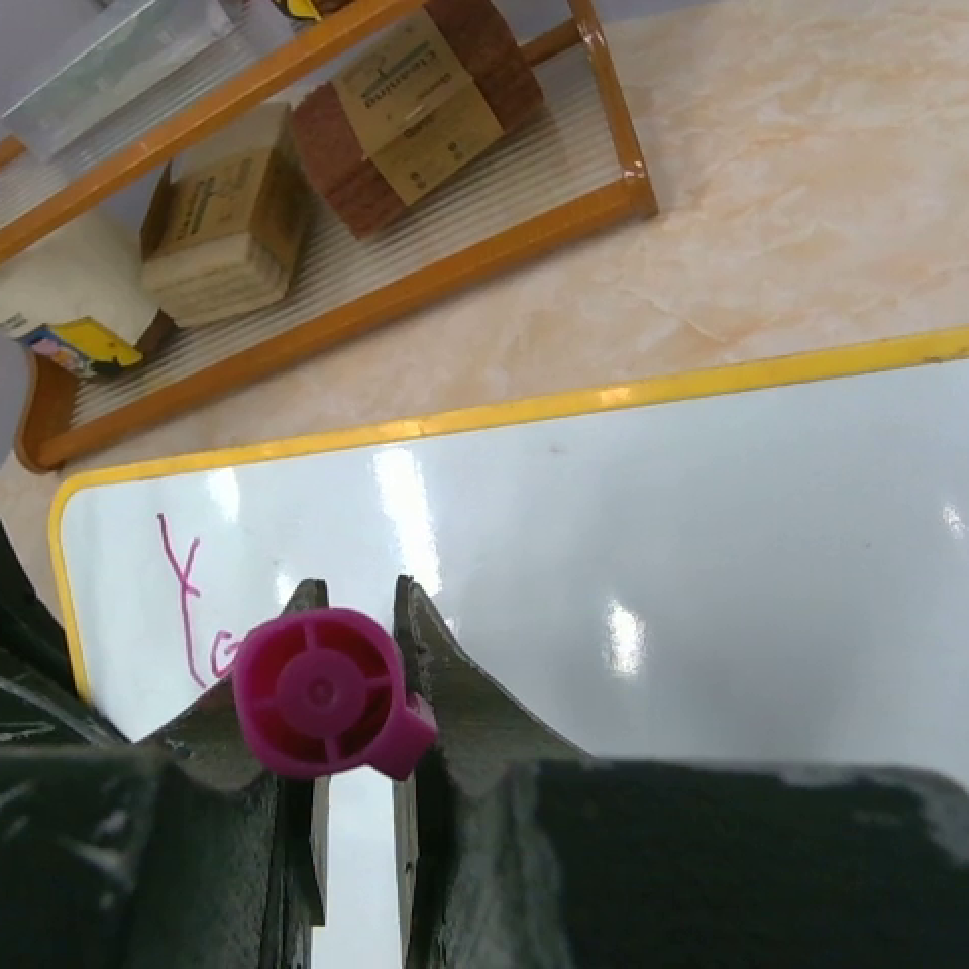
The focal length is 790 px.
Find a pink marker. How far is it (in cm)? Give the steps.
Position in the image: (319, 691)
Opposite edges: (333, 772), (336, 609)
Span in pixels = sqrt((336 - 333)**2 + (772 - 609)**2) = 163 px
Physical span ~ 1.4 cm
Depth = focal length * physical span / span in pixels = 790 * 1.4 / 163 = 6.8 cm
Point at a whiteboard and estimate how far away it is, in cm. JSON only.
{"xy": [774, 574], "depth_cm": 16.1}
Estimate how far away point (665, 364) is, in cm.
38.8
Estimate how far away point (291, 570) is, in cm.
23.1
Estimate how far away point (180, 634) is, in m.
0.26
